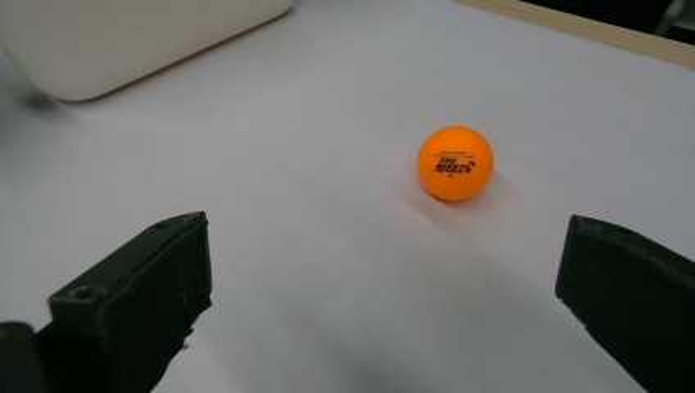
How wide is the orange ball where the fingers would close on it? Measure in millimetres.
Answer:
37 millimeters, roughly.
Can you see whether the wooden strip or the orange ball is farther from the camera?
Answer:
My answer is the wooden strip.
